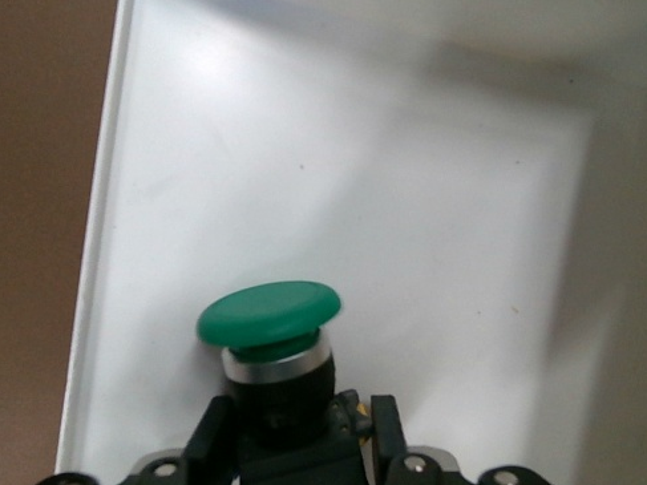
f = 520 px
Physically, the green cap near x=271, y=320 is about 35 millimeters in length.
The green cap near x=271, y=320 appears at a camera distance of 120 millimeters.
